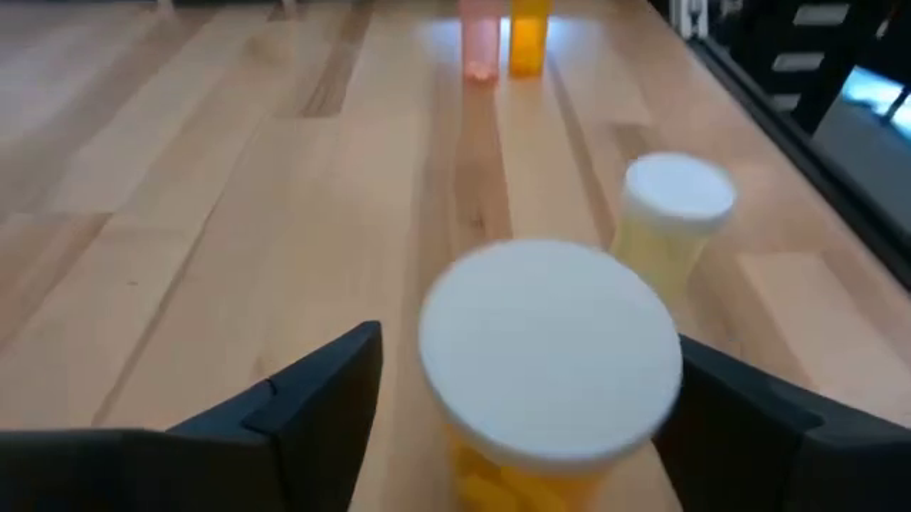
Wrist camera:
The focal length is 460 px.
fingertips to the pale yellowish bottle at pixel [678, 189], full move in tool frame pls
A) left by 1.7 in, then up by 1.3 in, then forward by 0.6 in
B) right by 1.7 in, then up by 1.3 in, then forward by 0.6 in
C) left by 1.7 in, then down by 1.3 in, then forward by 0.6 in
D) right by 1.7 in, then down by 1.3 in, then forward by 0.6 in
B
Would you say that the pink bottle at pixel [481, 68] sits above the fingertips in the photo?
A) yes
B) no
A
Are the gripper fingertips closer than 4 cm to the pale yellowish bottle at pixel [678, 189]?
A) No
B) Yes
A
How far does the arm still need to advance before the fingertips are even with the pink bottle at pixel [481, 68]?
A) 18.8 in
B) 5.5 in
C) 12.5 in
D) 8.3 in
D
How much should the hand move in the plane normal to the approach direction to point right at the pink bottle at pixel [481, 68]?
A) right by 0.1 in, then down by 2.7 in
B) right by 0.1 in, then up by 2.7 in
B
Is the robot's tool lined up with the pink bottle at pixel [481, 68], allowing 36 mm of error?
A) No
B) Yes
A
